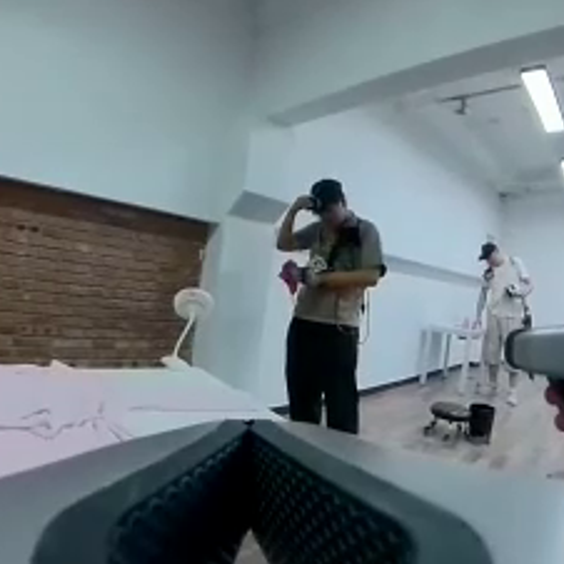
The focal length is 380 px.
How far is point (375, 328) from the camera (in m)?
3.72
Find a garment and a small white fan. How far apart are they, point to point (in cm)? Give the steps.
Garment: at (323, 353), depth ≈ 192.4 cm
Small white fan: at (195, 303), depth ≈ 136.8 cm
Offset in the image plane ≈ 70.1 cm
Depth offset = 192.4 − 136.8 = 55.6 cm
Total distance = √(offset in the image plane² + depth offset²) = √(70.1² + 55.6²) = 89.5 cm
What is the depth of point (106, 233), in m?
2.06
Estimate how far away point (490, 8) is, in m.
1.27
